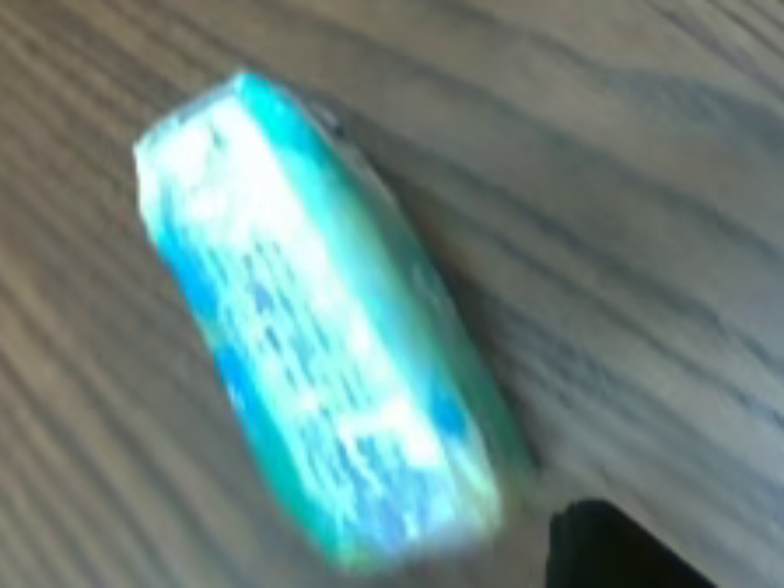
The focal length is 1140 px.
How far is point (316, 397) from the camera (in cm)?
15.5
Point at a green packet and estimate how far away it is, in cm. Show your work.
Position in the image: (376, 418)
Opposite edges: (207, 95), (441, 550)
Size in pixels = √((441 − 207)² + (550 − 95)²) = 512 px
Physical size ≈ 7.1 cm
Distance = focal length × physical size / size in pixels = 1140 × 7.1 / 512 = 15.8 cm
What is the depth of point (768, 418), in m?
0.18
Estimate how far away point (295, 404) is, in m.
0.16
